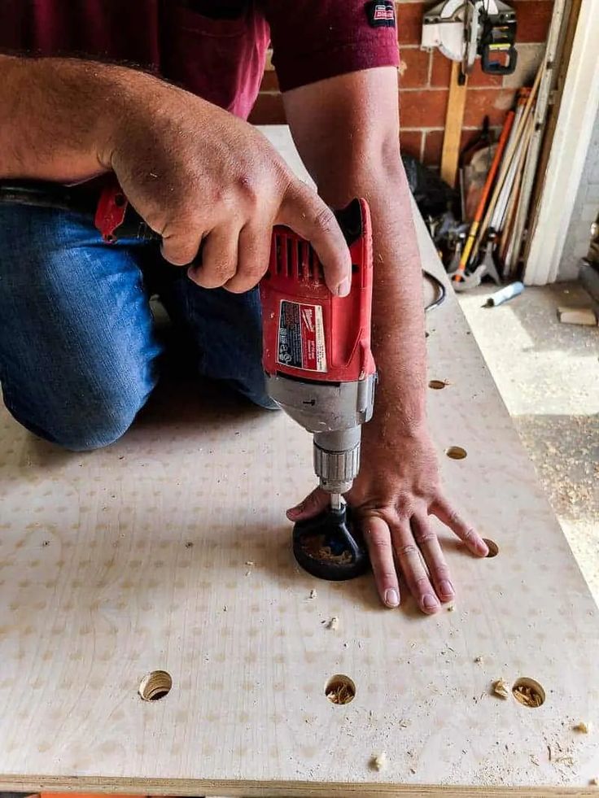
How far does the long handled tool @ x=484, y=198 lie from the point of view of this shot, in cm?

Close to 362.2 cm.

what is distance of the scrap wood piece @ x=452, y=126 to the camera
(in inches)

It's about 140.9 in away.

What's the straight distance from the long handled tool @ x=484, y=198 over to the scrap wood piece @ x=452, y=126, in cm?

Close to 28.4 cm.

